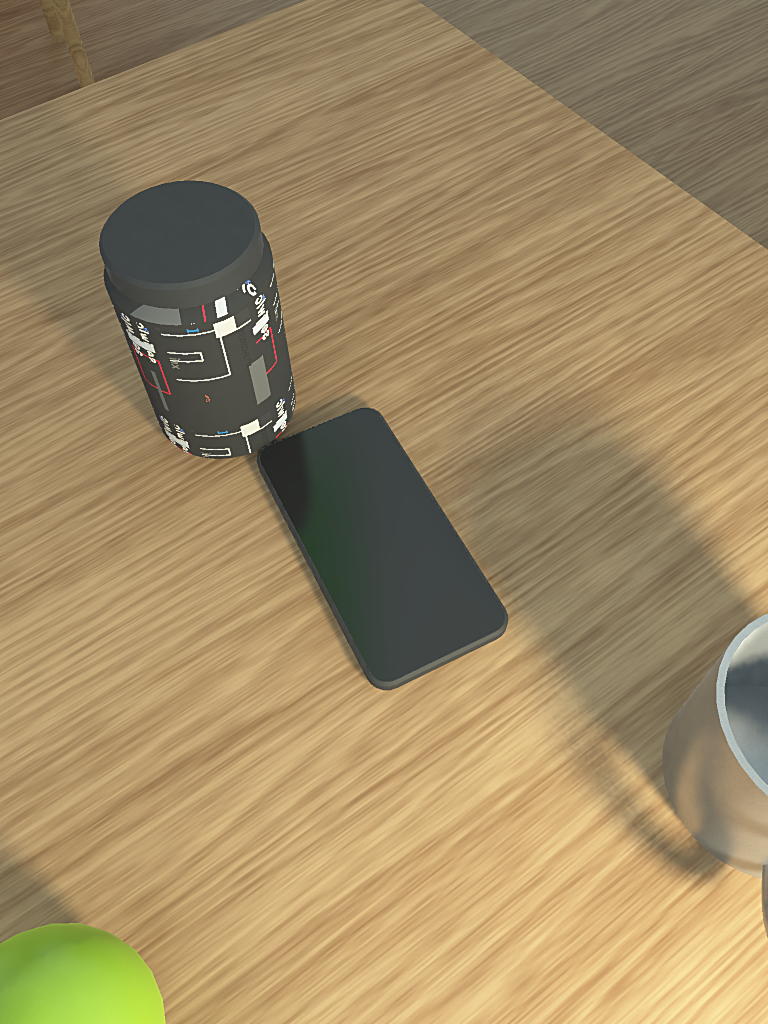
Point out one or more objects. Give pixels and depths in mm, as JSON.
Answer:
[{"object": "phone", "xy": [381, 548], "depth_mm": 447}]

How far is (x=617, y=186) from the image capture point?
1.983 feet

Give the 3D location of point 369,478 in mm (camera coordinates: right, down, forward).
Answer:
(-8, -18, 470)

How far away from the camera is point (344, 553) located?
445mm

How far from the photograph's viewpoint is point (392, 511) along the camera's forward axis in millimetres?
458

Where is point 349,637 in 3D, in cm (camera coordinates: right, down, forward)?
(-1.7, 6.0, 42.2)

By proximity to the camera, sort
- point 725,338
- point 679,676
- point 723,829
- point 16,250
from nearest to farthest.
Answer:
point 723,829, point 679,676, point 725,338, point 16,250

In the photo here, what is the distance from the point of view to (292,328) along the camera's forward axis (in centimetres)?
54.0

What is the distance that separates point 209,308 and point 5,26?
2004 millimetres

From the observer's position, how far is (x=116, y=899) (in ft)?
1.210

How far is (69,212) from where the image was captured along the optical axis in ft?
1.979

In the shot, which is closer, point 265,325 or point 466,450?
point 265,325

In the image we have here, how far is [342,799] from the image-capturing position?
388mm

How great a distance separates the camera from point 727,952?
1.157 ft

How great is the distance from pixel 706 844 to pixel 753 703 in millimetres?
70

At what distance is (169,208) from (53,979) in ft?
1.043

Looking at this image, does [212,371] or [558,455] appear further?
[558,455]

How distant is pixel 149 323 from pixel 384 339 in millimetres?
175
